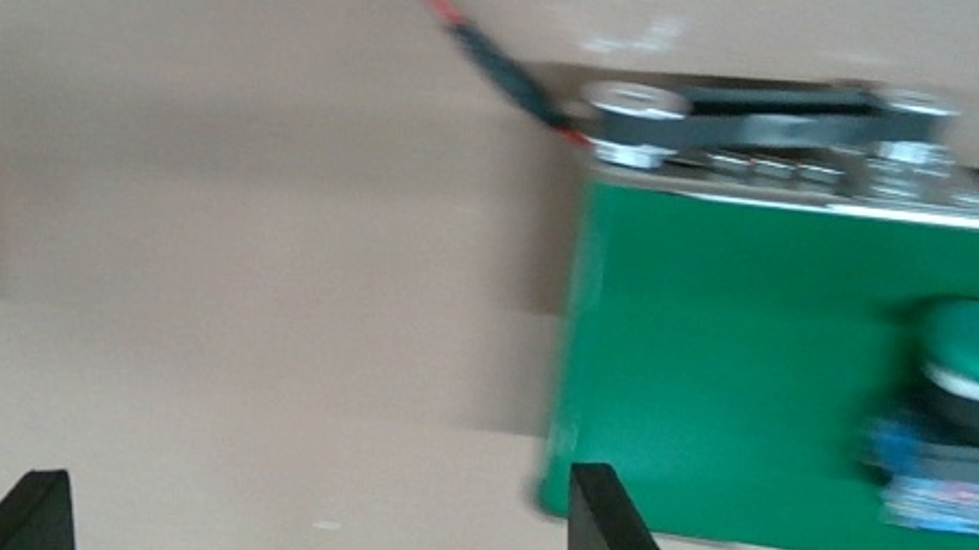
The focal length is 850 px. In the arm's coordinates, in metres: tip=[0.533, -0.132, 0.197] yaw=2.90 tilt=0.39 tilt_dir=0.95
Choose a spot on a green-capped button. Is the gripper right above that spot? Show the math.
Green-capped button: at (971, 422)
Spot straight below the gripper: (425, 106)
Gap right in the picture ≈ 0.190 m
Gap up in the picture ≈ -0.072 m
Picture right, in the arm's axes = (cos(yaw), sin(yaw)) = (cos(2.90), sin(2.90)) = (-0.971, 0.239)
Picture up, in the arm's axes = (-sin(yaw), cos(yaw)) = (-0.239, -0.971)
Move = gap right × picture right + gap up × picture up = 0.190 × (-0.971, 0.239) + (-0.072) × (-0.239, -0.971) = (-0.167, 0.115) m
New position = tip + move = (0.533, -0.132) + (-0.167, 0.115) = (0.366, -0.017) m
Distance to move = √((-0.167)² + 0.115²) = 0.203 m
Lined up (within 0.02 m)? 0.203 ≥ 0.02, so no
